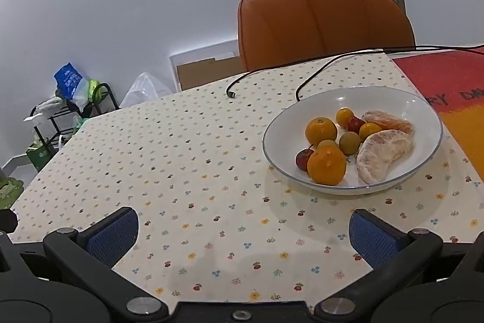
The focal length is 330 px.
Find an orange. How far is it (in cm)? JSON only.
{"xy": [327, 163], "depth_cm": 30.8}
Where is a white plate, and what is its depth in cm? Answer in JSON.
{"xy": [285, 137], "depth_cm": 39.0}
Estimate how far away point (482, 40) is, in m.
0.897
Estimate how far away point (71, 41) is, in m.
1.844
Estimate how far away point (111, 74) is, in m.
1.936
